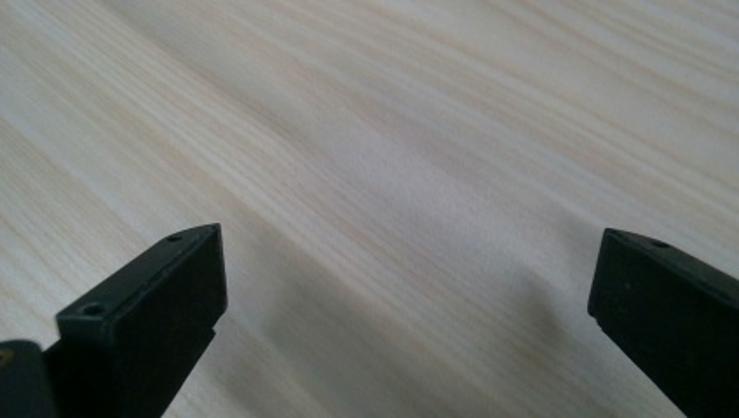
Please verify whether the lens is less than 34 cm from pixel (386, 53). Reply YES or NO. YES
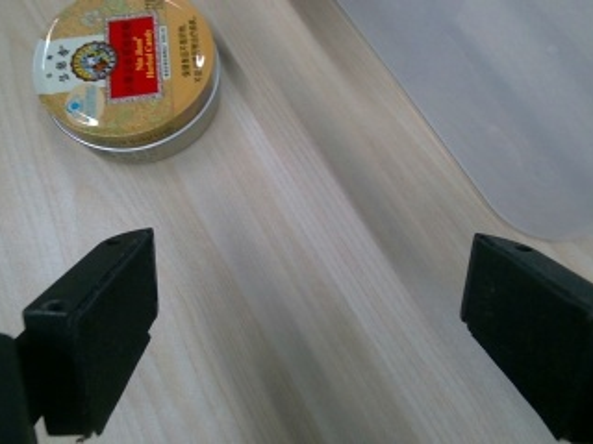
Please verify whether the lens is less than 10 cm from pixel (340, 148). Reply YES or NO. NO
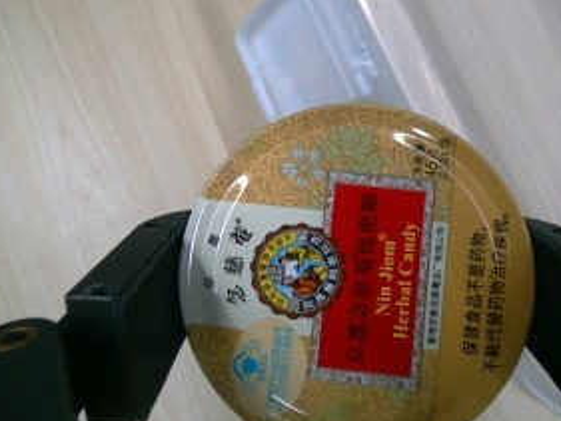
Please verify whether the lens is less than 4.9 cm from pixel (228, 192). Reply YES or NO. NO
